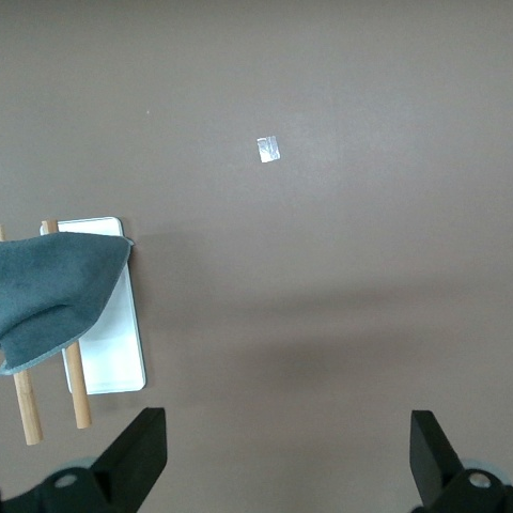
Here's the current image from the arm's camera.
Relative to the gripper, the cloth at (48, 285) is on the left.
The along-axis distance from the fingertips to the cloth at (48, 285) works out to 26.8 cm.
